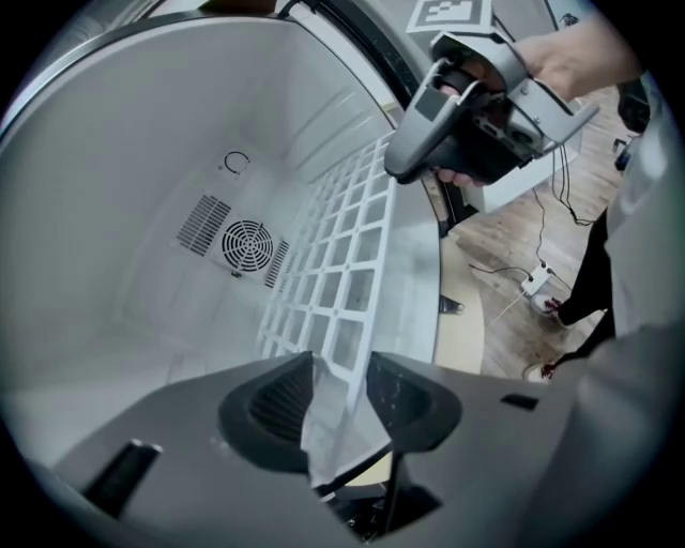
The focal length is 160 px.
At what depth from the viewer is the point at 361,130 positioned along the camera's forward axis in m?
0.187

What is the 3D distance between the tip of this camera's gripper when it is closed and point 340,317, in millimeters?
24

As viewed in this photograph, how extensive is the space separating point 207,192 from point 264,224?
0.349ft

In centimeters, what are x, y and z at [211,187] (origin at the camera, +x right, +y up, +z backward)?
(-20.0, 13.2, -19.1)

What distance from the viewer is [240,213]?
227 millimetres

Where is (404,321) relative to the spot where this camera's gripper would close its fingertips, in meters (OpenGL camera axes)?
(0.105, -0.034, -0.167)

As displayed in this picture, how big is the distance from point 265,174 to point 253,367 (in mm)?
314

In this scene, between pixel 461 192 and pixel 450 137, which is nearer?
pixel 450 137

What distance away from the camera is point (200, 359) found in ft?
0.539

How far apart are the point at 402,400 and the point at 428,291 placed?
0.253 meters

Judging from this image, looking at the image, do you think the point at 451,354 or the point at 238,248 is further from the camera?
the point at 451,354

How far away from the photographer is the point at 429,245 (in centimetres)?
30.8

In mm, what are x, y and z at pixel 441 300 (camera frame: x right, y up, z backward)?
(189, -51, -277)

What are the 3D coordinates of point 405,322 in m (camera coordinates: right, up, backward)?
(0.114, -0.089, -0.275)

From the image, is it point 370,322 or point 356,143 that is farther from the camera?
point 356,143

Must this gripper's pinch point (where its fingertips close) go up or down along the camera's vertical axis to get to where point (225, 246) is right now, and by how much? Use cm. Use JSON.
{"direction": "up", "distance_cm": 9.3}

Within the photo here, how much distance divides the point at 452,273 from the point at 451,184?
0.578 feet

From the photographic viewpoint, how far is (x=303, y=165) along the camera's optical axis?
266mm

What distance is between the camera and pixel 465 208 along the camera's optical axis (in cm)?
27.9

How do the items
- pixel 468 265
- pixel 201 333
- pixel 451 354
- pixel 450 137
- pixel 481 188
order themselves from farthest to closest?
pixel 468 265 → pixel 451 354 → pixel 481 188 → pixel 201 333 → pixel 450 137

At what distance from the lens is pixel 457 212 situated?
0.286 metres

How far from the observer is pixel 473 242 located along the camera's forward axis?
0.947m

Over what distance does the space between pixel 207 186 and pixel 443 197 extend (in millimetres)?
411

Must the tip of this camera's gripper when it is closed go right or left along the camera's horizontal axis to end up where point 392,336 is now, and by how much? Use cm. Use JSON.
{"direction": "right", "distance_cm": 8.3}

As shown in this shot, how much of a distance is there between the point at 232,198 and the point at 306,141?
0.152m

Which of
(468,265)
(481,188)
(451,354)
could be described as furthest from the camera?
(468,265)

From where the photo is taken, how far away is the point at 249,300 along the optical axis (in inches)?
9.19
